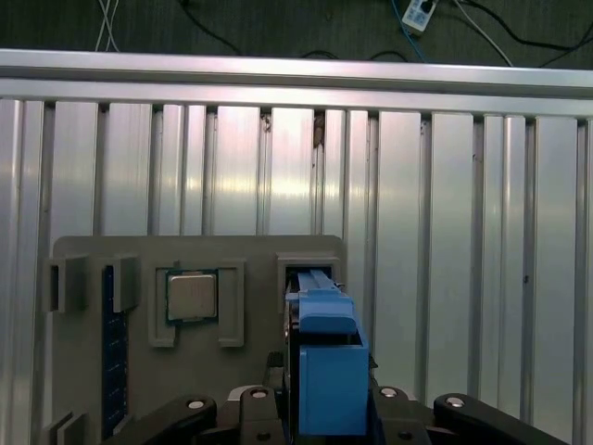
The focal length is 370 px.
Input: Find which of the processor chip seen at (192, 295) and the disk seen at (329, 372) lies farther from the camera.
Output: The processor chip is further.
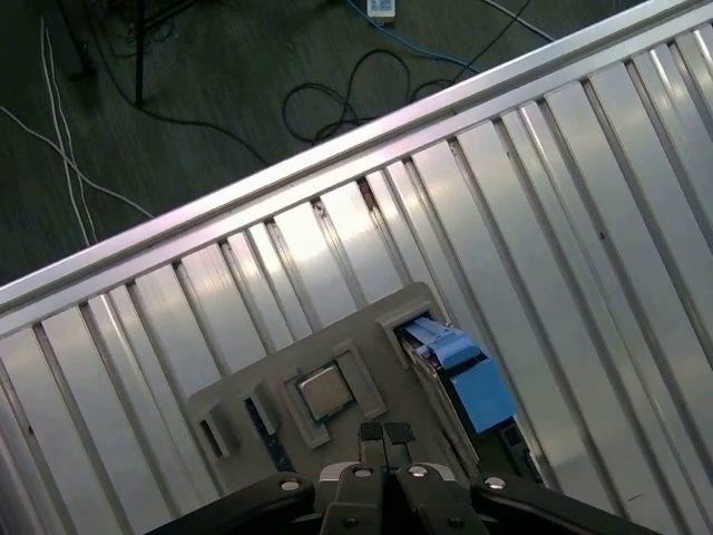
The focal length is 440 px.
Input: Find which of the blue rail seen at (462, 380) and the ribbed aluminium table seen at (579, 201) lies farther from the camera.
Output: The ribbed aluminium table is further.
